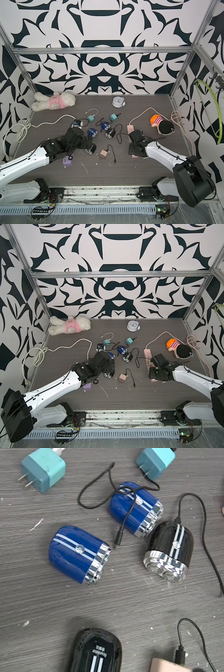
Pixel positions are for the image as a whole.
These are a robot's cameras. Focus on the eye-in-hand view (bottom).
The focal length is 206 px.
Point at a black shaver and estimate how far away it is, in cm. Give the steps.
Location: (168, 550)
Edge pixels: (161, 577), (180, 522)
Span in pixels = √((180 − 161)² + (577 − 522)²) = 58 px
True span ≈ 7.4 cm
Distance from the camera = focal length × true span / span in pixels = 206 × 7.4 / 58 = 26.3 cm
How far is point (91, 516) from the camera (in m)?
0.29
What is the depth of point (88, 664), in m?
0.20
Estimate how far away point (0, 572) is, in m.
0.24
